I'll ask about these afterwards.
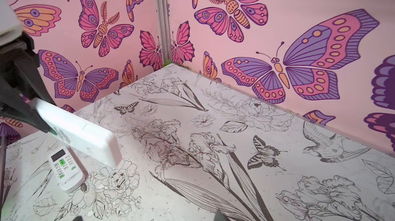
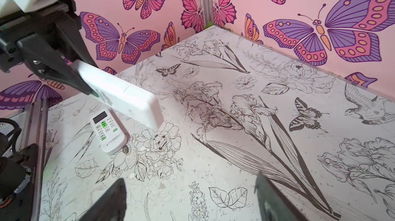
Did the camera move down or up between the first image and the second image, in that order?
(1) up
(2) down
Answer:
(2) down
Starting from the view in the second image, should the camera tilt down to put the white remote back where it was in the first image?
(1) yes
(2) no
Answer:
(2) no
